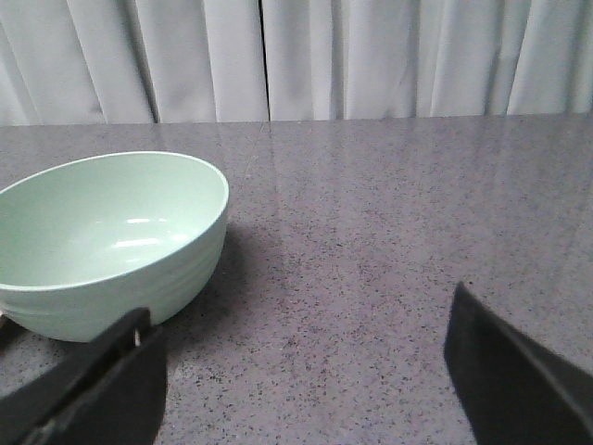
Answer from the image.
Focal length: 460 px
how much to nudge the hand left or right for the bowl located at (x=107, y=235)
18.5 centimeters to the left
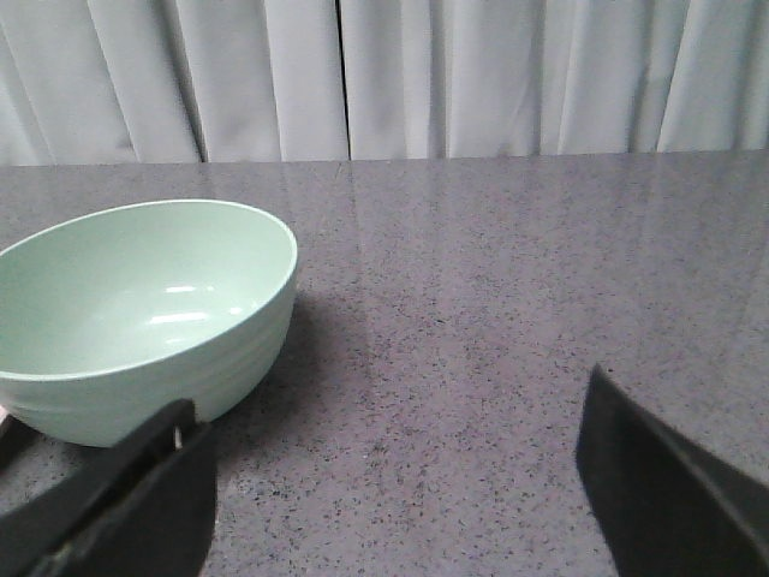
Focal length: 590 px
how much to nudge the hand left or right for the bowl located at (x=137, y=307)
18.7 centimeters to the left
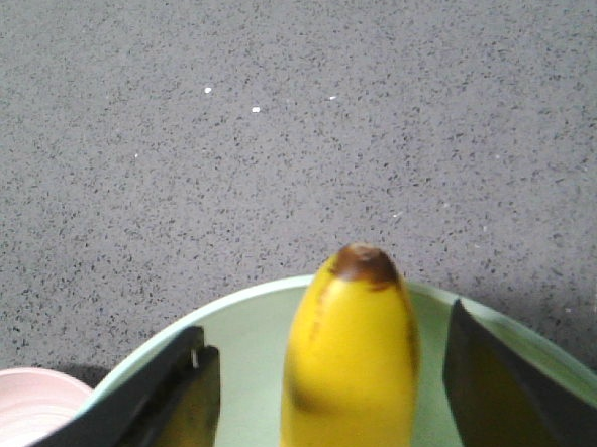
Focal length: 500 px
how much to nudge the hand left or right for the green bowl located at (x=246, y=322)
2.8 centimeters to the left
